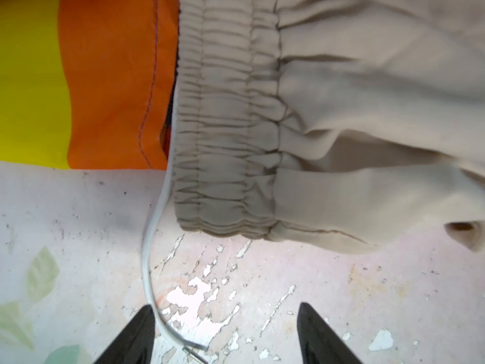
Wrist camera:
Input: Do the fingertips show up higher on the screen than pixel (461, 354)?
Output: yes
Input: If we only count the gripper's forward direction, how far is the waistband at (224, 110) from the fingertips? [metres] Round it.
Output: about 0.04 m
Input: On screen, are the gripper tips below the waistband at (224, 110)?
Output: yes
